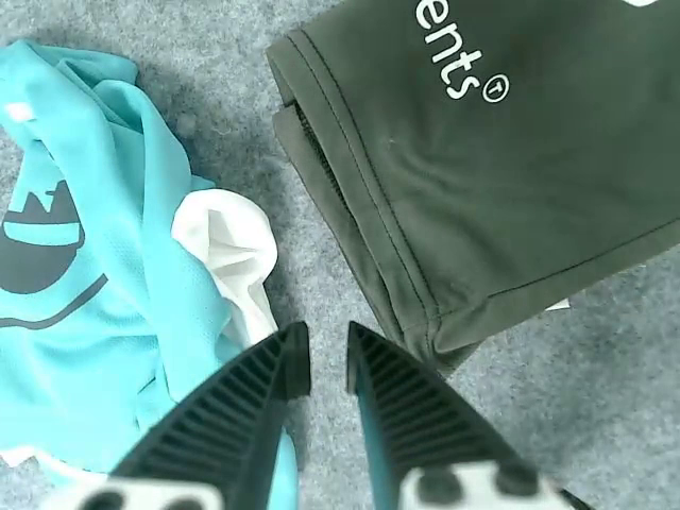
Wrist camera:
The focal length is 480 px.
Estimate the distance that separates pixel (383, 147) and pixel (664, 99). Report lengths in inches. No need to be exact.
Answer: 5 inches
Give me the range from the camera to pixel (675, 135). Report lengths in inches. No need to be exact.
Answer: 8 inches
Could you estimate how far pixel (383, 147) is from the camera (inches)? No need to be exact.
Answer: 9 inches
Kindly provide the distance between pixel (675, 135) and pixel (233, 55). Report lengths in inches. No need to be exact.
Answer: 8 inches
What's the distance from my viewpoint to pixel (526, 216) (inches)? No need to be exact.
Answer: 9 inches
